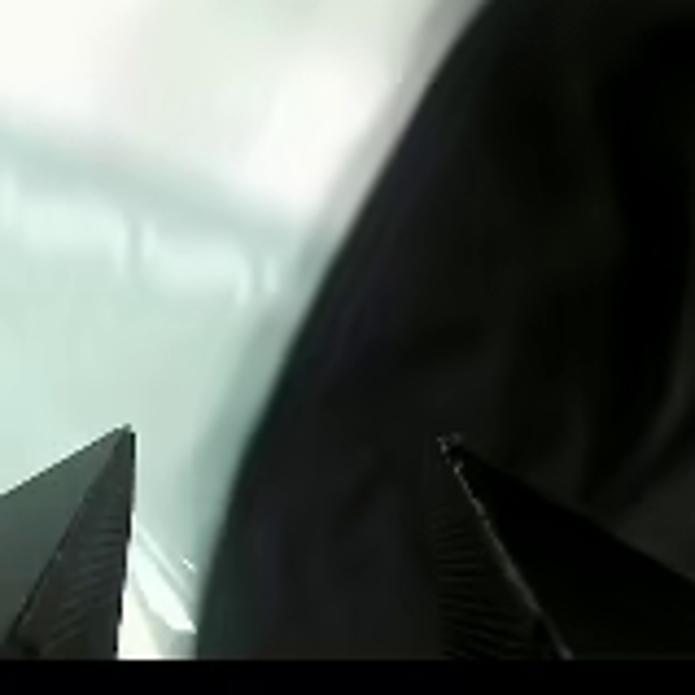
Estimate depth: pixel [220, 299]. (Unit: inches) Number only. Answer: 10.0
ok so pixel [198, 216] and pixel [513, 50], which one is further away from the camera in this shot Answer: pixel [513, 50]
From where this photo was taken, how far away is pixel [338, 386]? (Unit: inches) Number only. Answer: 11.4
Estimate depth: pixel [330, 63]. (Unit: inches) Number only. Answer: 9.6
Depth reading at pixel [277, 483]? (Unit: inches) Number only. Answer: 11.5
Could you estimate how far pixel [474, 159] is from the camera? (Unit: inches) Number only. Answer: 11.2
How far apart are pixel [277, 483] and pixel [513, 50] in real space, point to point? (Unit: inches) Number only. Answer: 5.2
